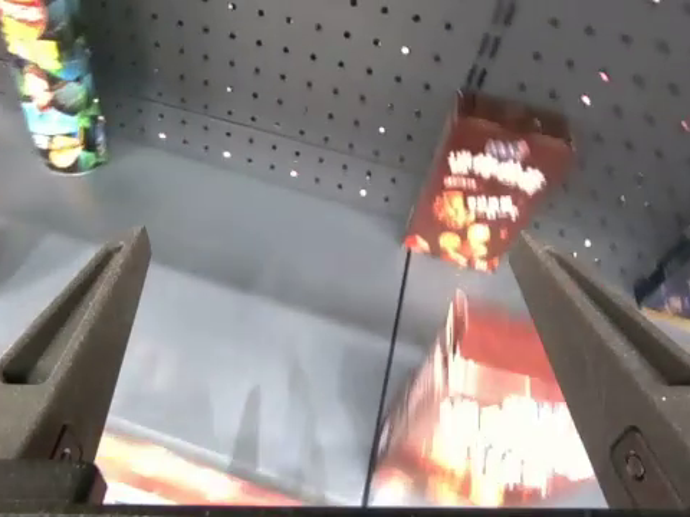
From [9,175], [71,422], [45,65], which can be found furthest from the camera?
[9,175]

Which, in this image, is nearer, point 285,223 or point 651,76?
point 651,76

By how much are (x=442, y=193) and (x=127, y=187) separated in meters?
0.317

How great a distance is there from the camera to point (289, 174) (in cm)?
50.8

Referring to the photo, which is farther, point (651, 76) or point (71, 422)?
point (651, 76)

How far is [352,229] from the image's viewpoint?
1.664 feet

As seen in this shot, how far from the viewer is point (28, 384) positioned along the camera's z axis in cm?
7.8

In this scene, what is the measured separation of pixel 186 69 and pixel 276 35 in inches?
4.03

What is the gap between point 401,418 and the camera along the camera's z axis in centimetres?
30.5

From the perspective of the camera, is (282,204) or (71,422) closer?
(71,422)

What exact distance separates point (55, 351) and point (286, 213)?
0.420 meters

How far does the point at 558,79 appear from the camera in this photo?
1.333ft

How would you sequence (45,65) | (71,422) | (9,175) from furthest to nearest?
(9,175) > (45,65) > (71,422)

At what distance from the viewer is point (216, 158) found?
0.511 m

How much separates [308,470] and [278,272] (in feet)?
0.594

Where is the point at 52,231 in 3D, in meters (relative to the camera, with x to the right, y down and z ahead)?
(-0.273, -0.025, 0.412)

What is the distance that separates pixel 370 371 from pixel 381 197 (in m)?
0.196

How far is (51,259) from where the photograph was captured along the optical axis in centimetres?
39.1

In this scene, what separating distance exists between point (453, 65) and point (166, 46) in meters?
0.266

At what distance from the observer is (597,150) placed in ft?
1.457

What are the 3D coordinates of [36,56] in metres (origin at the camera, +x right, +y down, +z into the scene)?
(-0.251, -0.165, 0.357)

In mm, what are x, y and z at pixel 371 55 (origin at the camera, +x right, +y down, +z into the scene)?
(22, -176, 410)

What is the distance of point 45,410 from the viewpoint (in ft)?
0.229
